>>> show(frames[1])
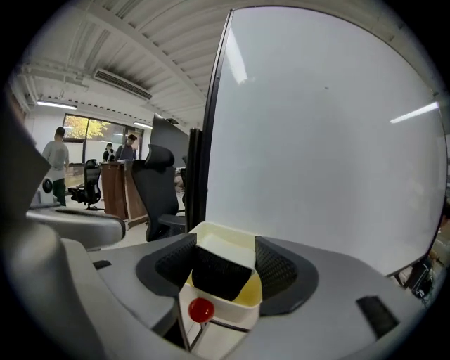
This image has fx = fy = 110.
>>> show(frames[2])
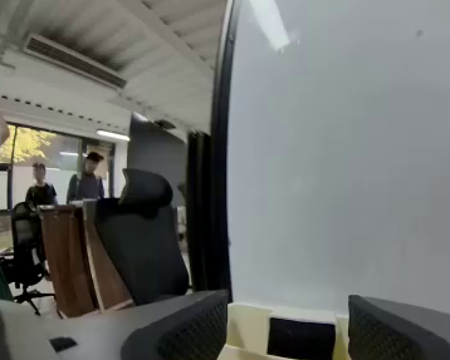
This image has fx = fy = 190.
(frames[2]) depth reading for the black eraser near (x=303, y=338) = 4 in
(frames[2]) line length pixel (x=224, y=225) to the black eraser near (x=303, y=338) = 5 in
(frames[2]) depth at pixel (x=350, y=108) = 5 in
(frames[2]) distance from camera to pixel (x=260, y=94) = 7 in
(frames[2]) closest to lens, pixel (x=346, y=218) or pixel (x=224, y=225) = Pixel (x=346, y=218)
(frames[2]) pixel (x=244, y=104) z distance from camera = 7 in
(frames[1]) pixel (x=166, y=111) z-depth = 152 in
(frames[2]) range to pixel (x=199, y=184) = 7 in
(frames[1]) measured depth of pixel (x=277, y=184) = 6 in
